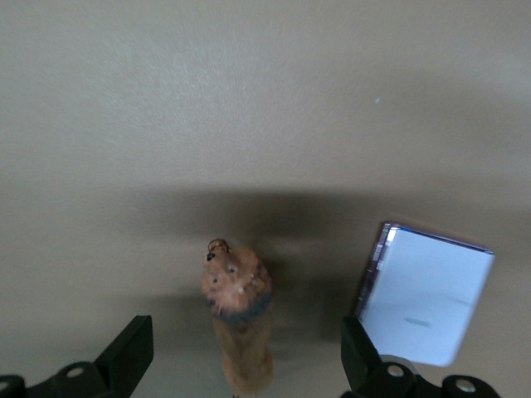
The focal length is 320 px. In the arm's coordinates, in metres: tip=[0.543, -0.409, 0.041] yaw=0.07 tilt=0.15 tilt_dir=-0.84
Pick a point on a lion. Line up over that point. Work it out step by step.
Lion: pixel (239, 320)
Spot straight below the gripper: (247, 324)
Gap right in the image ≈ -0.004 m
Gap up in the image ≈ 0.013 m
Image right, in the arm's axes = (cos(yaw), sin(yaw)) = (cos(0.07), sin(0.07)) = (0.998, 0.070)
Image up, in the arm's axes = (-sin(yaw), cos(yaw)) = (-0.070, 0.998)
Move = gap right × image right + gap up × image up = -0.004 × (0.998, 0.070) + 0.013 × (-0.070, 0.998) = (-0.005, 0.013) m
New position = tip + move = (0.543, -0.409) + (-0.005, 0.013) = (0.538, -0.396) m
Length of the move = √((-0.005)² + 0.013²) = 0.014 m
Lined up already (within 0.02 m)? 0.014 < 0.02, so yes
